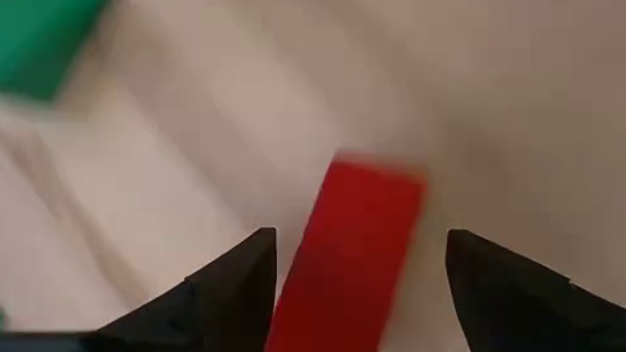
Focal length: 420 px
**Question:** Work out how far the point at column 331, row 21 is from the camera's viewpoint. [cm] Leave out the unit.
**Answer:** 13.8

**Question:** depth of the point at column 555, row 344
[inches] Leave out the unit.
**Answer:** 2.6

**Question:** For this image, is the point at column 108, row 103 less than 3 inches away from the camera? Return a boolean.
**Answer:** False

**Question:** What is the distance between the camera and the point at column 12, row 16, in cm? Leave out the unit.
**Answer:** 14.2

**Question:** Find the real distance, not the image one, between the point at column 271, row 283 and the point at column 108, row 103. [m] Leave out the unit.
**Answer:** 0.100

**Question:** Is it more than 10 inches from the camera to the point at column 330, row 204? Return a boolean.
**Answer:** False

